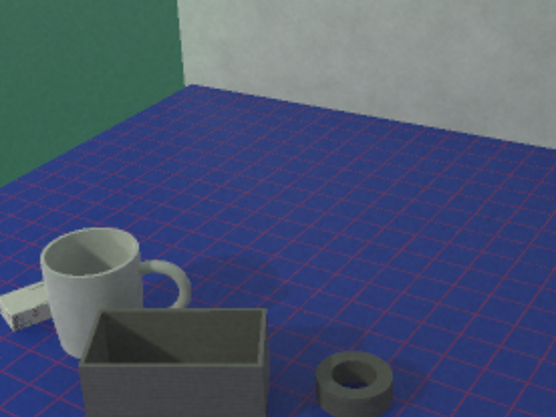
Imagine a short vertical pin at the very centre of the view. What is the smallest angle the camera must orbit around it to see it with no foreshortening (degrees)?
28
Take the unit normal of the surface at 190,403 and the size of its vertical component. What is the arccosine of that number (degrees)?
90
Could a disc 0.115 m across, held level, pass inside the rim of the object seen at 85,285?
No
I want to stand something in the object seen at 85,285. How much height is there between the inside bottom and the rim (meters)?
0.074
